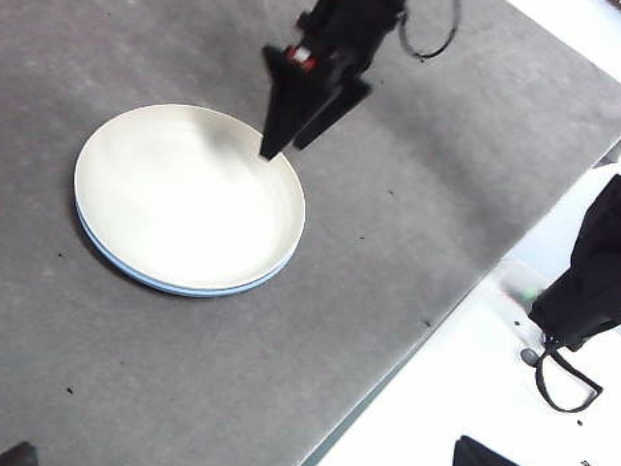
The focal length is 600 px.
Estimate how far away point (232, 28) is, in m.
0.73
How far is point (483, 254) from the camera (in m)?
0.63
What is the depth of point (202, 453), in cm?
43.8
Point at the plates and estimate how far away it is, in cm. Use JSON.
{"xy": [186, 191], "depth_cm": 55.6}
